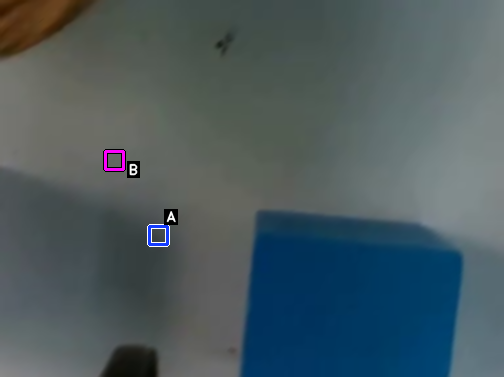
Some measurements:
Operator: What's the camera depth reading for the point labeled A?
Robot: about 25 centimetres
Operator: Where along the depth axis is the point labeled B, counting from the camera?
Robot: about 25 centimetres
